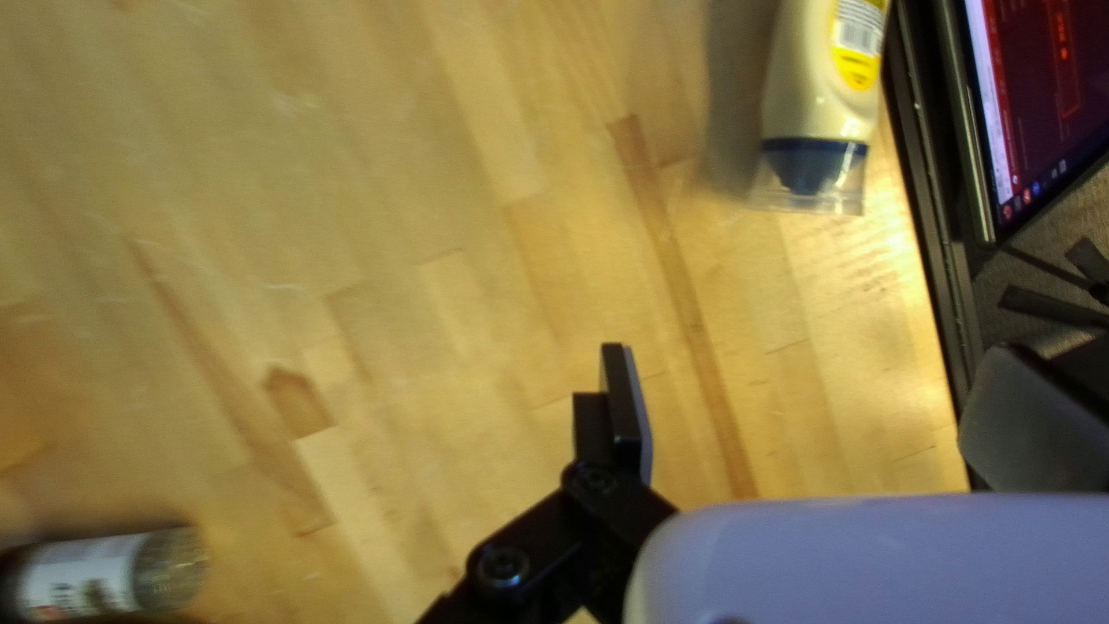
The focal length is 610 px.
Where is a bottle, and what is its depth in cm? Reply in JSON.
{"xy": [822, 94], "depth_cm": 28.0}
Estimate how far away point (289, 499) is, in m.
0.376
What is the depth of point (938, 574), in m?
0.070
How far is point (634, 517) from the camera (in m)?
0.097
